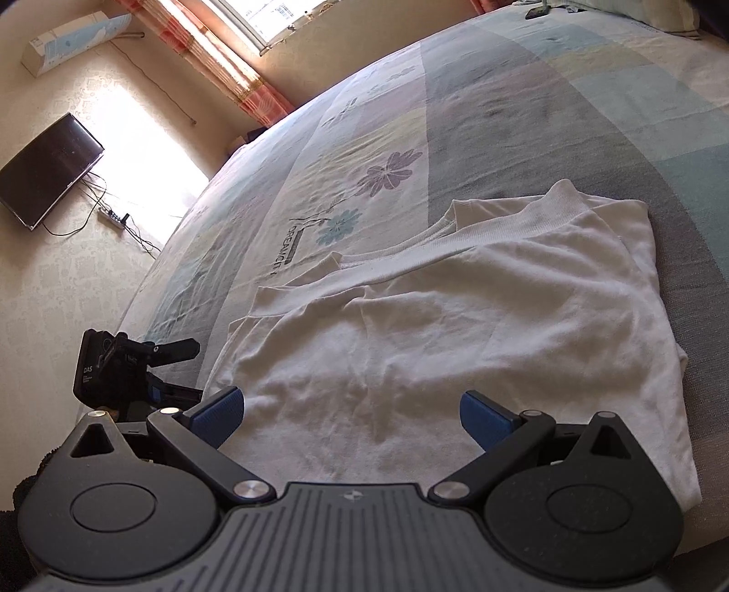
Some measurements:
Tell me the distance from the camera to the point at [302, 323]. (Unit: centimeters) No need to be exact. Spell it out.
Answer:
thirty-three centimetres
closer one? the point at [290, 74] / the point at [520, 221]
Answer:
the point at [520, 221]
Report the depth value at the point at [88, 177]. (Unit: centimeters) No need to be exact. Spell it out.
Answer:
one hundred forty-six centimetres
